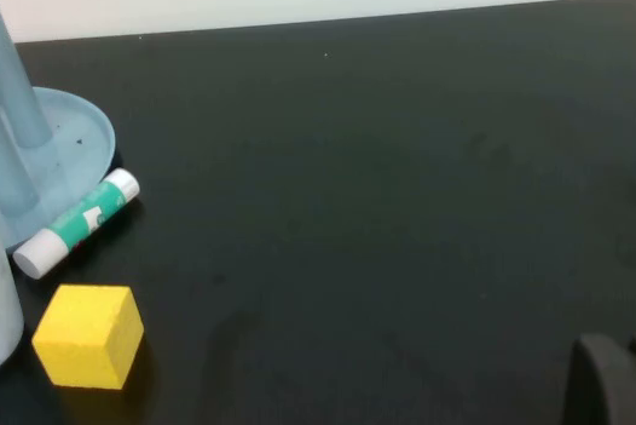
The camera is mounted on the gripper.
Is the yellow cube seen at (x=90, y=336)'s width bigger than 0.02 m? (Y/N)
Y
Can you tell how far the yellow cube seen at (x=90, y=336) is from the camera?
Approximately 287 mm
